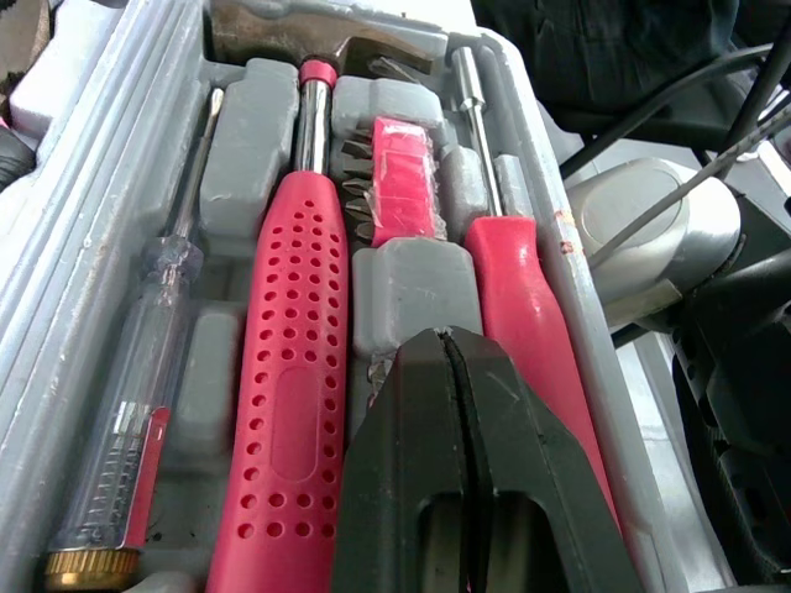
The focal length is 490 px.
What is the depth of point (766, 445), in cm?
18.4
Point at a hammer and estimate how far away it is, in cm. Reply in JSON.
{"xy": [355, 48], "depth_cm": 16.1}
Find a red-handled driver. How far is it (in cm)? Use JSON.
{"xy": [276, 544], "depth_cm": 7.7}
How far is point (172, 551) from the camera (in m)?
0.08
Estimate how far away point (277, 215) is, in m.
0.11
